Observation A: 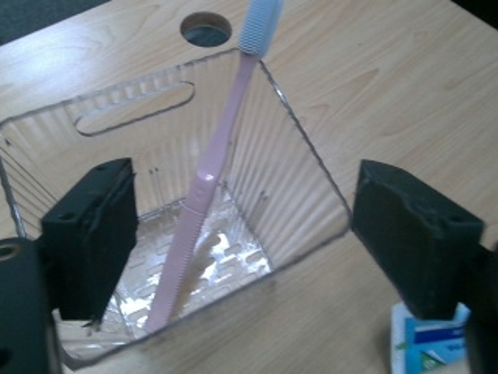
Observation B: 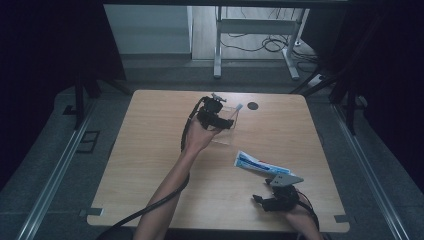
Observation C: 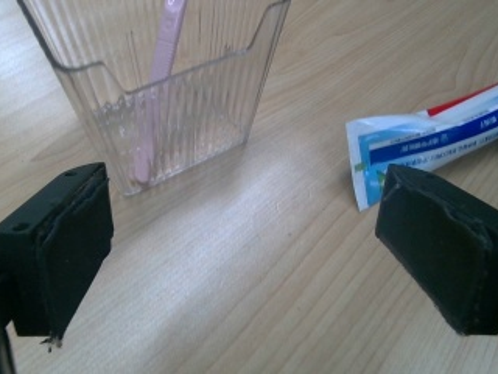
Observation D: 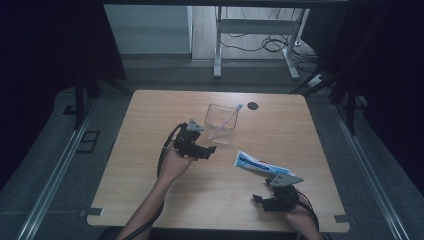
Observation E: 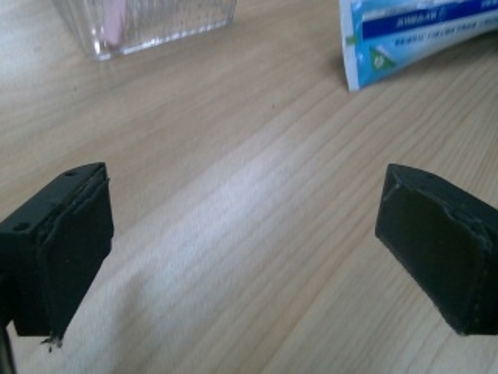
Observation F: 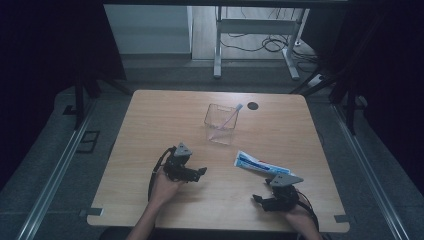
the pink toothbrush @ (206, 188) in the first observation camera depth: 16 cm
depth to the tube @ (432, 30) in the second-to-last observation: 21 cm
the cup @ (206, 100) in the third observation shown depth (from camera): 18 cm
